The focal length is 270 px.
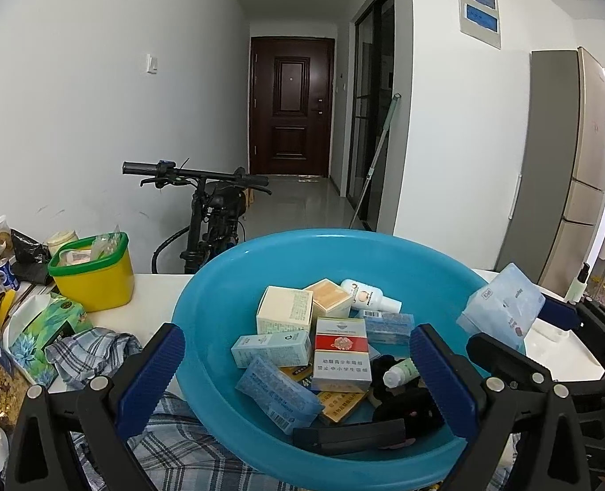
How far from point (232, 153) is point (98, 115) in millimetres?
2256

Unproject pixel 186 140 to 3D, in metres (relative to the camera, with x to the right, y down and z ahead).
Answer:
(-0.711, -0.651, 1.477)

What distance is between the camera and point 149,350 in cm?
8.0

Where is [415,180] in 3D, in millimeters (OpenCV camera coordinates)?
(639, -367, 1410)

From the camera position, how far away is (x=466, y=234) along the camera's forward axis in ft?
5.12

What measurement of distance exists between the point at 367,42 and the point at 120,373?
2.97 m

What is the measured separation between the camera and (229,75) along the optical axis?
2275 millimetres

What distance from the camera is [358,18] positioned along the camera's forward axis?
81.09 inches

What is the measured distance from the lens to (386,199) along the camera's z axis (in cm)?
166.8

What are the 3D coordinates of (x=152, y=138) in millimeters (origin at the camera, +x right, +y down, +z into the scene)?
(-690, -497, 1042)

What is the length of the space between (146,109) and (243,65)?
2.51m

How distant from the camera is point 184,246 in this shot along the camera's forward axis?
1.54 metres

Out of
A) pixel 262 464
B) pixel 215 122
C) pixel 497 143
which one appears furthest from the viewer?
pixel 215 122

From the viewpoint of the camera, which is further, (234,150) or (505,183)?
(234,150)

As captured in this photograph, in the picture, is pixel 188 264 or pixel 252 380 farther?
pixel 188 264

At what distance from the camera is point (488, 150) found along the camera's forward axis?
51.33 inches

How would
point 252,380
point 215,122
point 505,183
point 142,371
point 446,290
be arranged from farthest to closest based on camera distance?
point 215,122 → point 505,183 → point 446,290 → point 252,380 → point 142,371

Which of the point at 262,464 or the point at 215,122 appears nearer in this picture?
the point at 262,464

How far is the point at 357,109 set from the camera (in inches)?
104.61

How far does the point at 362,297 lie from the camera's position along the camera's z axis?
0.35 m

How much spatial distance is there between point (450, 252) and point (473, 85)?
1084 mm

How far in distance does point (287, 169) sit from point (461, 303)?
12.873 ft

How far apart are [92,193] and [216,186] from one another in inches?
16.99
